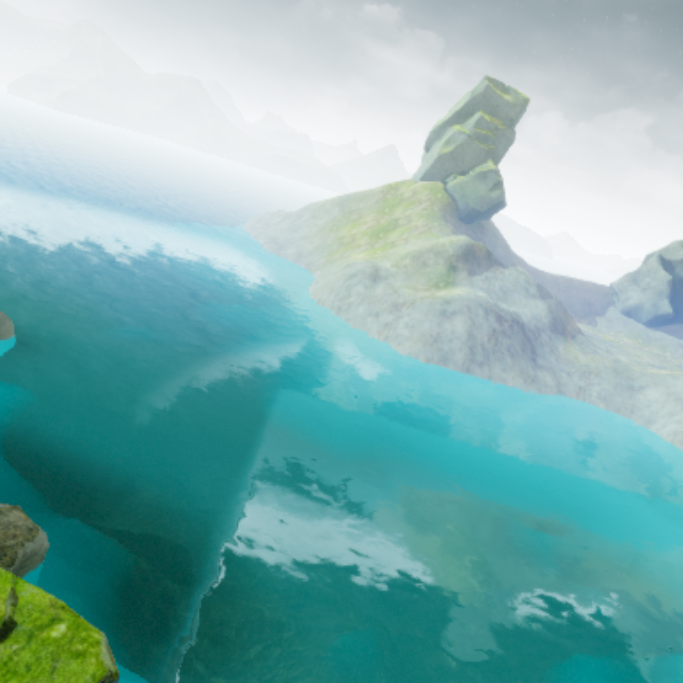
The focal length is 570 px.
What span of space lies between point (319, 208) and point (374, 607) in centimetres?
5299

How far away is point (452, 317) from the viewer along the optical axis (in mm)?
41366

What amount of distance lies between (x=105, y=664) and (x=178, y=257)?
59.4 metres

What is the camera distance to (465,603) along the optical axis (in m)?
27.3

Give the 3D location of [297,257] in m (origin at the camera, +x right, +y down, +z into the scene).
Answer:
(-4.61, -9.20, 61.69)

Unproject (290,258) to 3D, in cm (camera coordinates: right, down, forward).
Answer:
(-537, -898, 6153)

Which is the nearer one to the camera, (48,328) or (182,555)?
(182,555)

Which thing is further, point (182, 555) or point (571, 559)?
point (571, 559)

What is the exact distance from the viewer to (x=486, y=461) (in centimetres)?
3346

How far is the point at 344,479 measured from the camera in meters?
31.1

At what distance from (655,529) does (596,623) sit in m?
8.02

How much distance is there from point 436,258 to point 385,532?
25.6 m

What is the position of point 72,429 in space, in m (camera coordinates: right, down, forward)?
(-13.64, 4.45, 29.39)

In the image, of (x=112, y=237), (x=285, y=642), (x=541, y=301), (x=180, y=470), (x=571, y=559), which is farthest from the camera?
(x=112, y=237)

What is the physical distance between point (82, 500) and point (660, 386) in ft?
129

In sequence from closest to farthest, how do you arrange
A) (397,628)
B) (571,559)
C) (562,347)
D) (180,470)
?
(397,628)
(571,559)
(180,470)
(562,347)

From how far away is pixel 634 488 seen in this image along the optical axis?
35207mm

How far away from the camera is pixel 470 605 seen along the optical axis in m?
27.2

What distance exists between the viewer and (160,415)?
3697 centimetres

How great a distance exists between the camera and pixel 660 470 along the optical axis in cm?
3675

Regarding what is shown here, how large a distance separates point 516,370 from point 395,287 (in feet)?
37.0

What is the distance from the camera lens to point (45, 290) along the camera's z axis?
51975mm

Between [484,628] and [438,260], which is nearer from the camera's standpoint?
[484,628]
